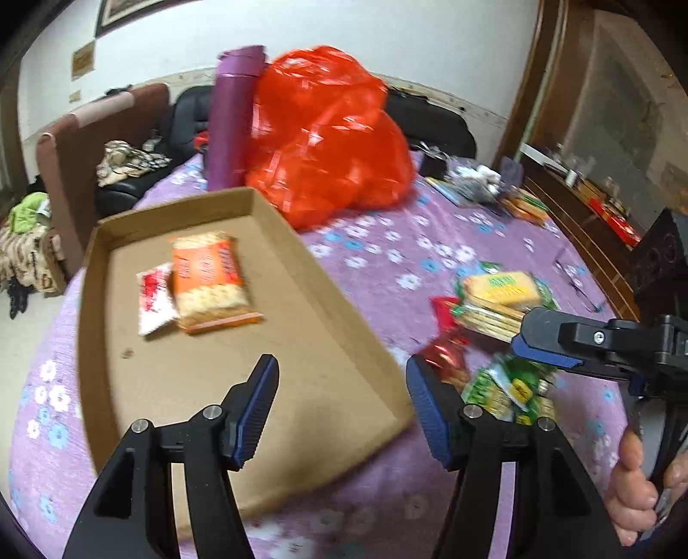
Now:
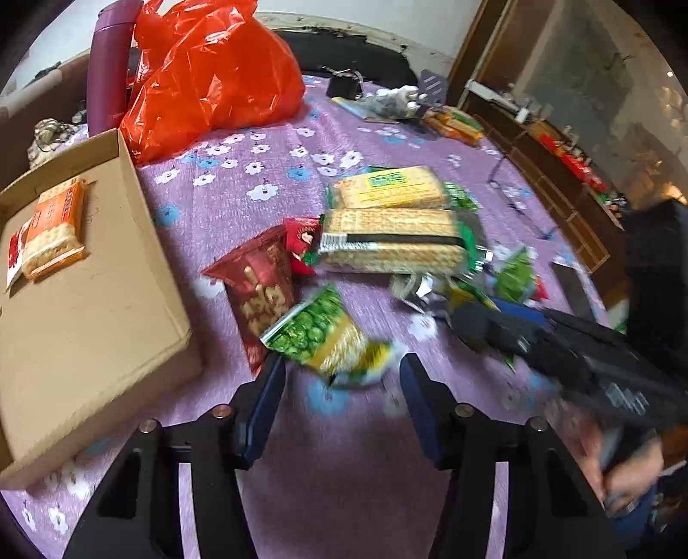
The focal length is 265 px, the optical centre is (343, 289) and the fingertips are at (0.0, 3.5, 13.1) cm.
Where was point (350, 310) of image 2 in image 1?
[497, 383]
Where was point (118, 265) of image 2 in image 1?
[301, 336]
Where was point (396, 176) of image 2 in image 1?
[508, 280]
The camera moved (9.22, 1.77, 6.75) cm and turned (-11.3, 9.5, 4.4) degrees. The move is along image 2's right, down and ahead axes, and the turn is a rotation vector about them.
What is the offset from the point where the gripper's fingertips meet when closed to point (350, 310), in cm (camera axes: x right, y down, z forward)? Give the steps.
In image 1: (497, 383)
Lens distortion: too large to triangulate
Estimated depth ≈ 17.0 cm
Right of the camera = (x − centre x) × depth ÷ focal length = (350 − 343) × 17.0 ÷ 265 = 0.4 cm
Down from the camera = (y − centre y) × depth ÷ focal length = (310 − 289) × 17.0 ÷ 265 = 1.3 cm
Offset = (right, down, depth) − fingertips = (0.4, 1.3, 17.0) − (0.0, 3.5, 13.1) = (0.4, -2.2, 3.9) cm
Would the fingertips close on that exact spot? no
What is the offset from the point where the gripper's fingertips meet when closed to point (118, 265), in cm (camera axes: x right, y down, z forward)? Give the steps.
In image 1: (301, 336)
Lens distortion: too large to triangulate
Estimated depth ≈ 13.6 cm
Right of the camera ≈ -15.9 cm
Down from the camera ≈ -1.7 cm
Offset = (right, down, depth) − fingertips = (-15.9, -1.7, 13.6) − (0.0, 3.5, 13.1) = (-15.9, -5.2, 0.5) cm
Would the fingertips close on that exact spot? no
